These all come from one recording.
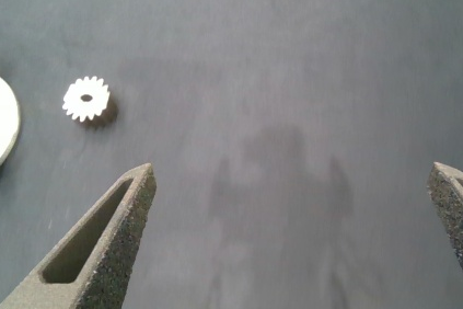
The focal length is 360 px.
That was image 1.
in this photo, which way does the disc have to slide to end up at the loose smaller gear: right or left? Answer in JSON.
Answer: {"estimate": "right"}
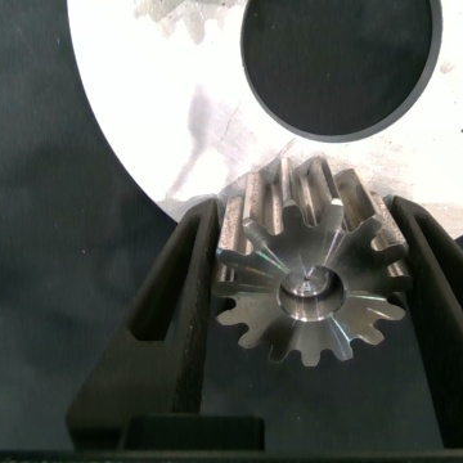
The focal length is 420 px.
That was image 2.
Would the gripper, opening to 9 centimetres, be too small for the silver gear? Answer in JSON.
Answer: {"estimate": false}
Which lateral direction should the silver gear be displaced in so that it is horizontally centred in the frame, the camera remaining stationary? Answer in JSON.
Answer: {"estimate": "left"}
